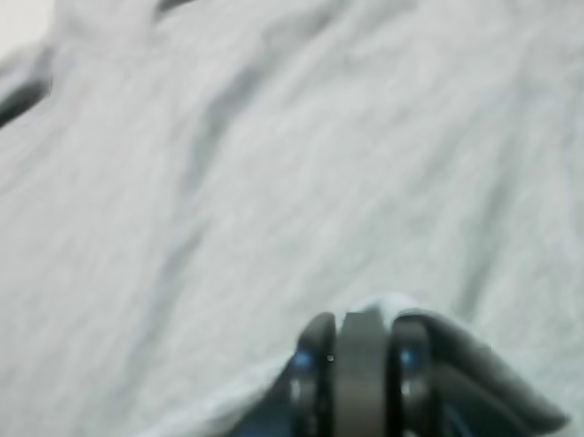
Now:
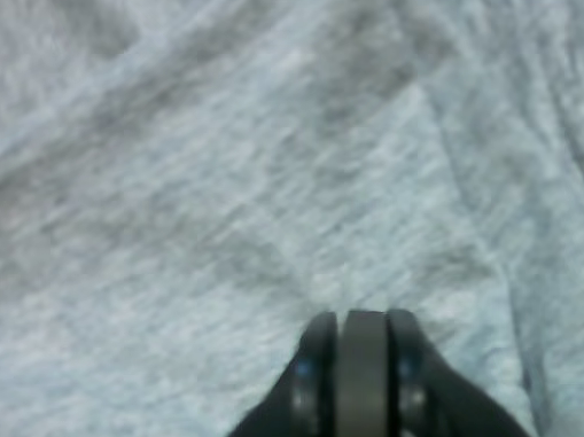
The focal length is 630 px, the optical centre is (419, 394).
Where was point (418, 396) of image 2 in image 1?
on the gripper
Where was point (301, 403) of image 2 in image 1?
on the gripper
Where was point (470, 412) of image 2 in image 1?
on the gripper
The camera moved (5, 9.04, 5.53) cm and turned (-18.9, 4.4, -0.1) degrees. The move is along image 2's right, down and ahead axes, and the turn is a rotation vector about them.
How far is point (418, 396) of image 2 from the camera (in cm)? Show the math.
In image 1: it moves with the camera, so can't triangulate
Depth ≈ 9.3 cm
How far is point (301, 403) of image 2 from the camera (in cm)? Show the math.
In image 1: it moves with the camera, so can't triangulate
Depth ≈ 9.2 cm
